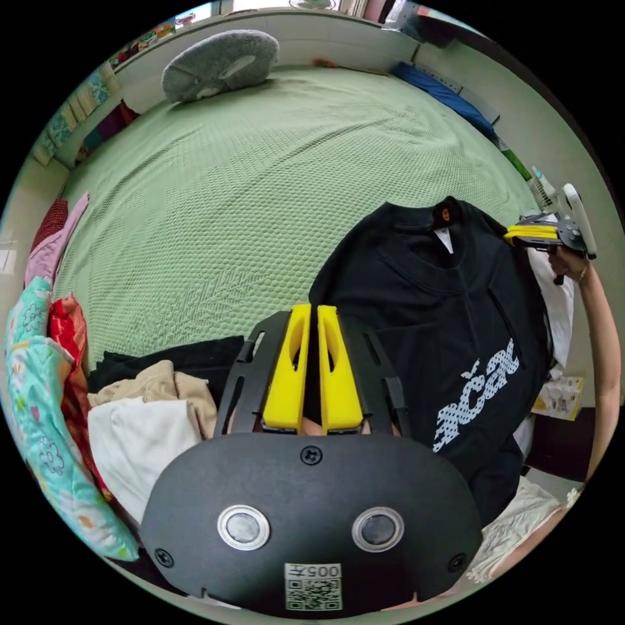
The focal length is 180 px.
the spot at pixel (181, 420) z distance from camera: 4.3 inches
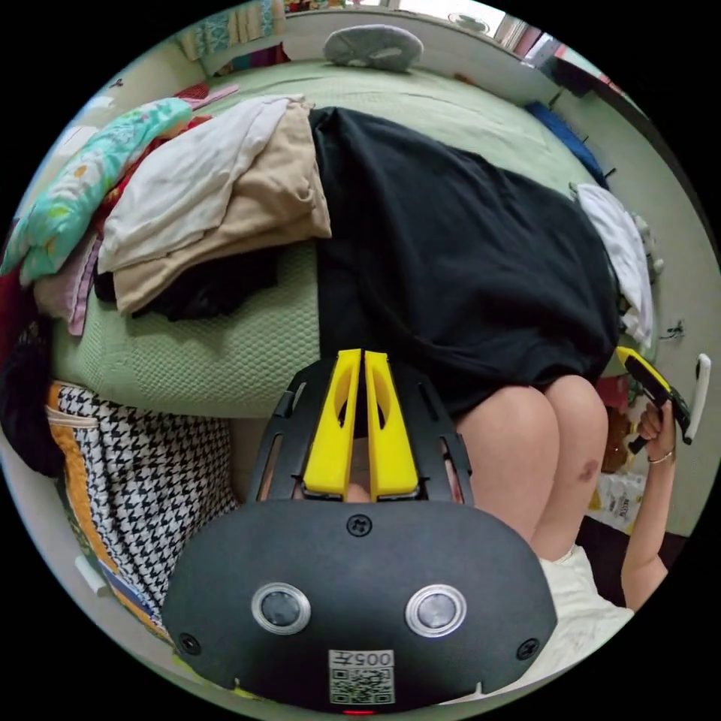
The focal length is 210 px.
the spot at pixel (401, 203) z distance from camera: 7.7 inches
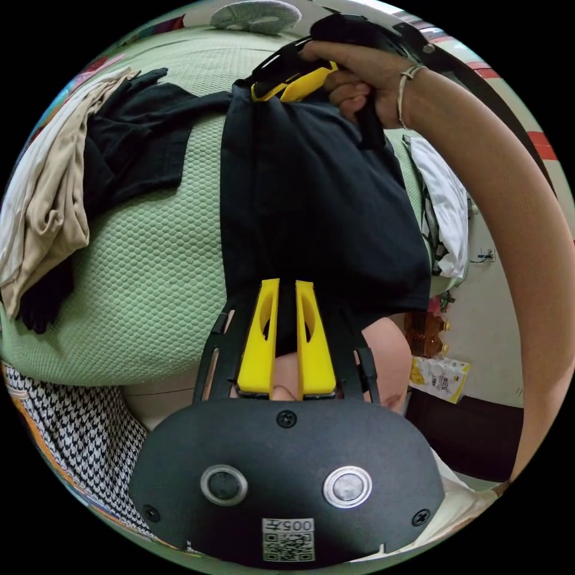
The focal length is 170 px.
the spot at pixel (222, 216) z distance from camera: 6.2 inches
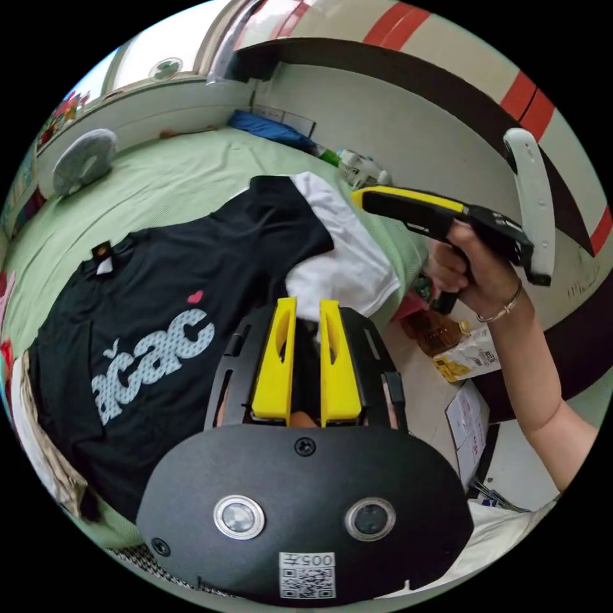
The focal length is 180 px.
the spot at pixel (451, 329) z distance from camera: 37.7 inches
